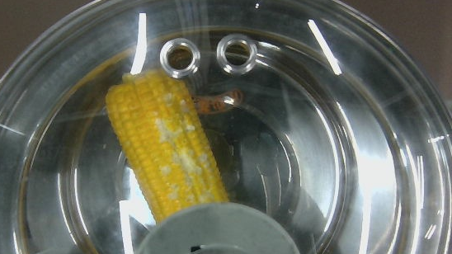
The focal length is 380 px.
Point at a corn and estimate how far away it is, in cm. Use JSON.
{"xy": [152, 113], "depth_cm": 21.7}
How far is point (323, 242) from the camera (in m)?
0.272
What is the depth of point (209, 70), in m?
0.225
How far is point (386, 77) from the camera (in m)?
0.179
